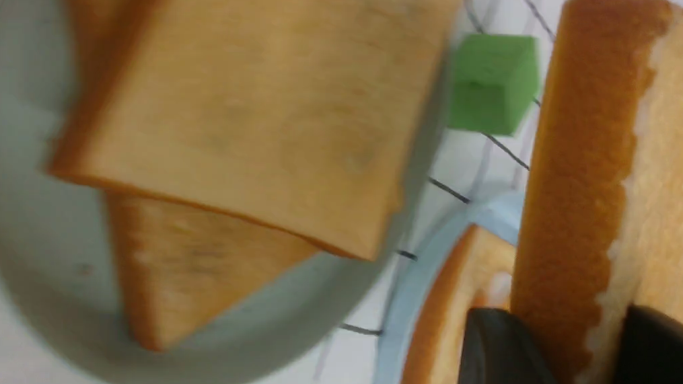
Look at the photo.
- From this vantage point, how far off is the spot at (364,168)?
- It's 192 mm away.
- Which of these two is further from the camera: the spot at (591,213), the spot at (12,321)?
- The spot at (12,321) is more distant.
- The spot at (225,131) — depth?
- About 147 mm from the camera.
